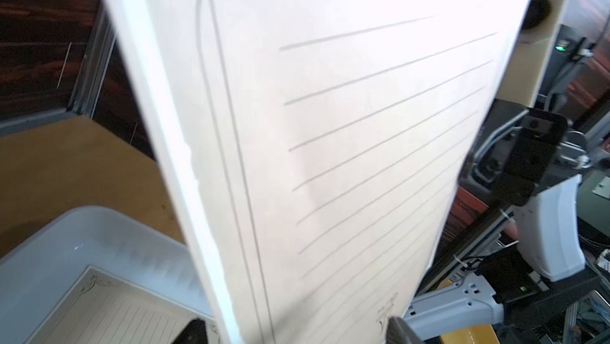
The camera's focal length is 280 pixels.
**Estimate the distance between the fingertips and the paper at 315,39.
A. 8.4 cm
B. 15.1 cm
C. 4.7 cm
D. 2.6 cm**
A

